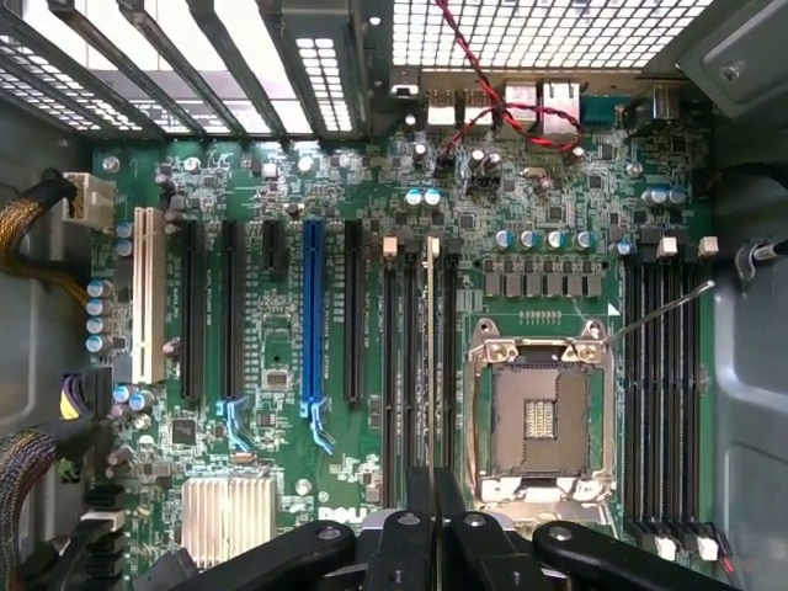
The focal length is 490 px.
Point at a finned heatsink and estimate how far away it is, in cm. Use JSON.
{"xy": [228, 510], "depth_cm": 24.1}
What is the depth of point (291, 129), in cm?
24.0
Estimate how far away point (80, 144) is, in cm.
24.4
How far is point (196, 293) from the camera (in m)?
0.245
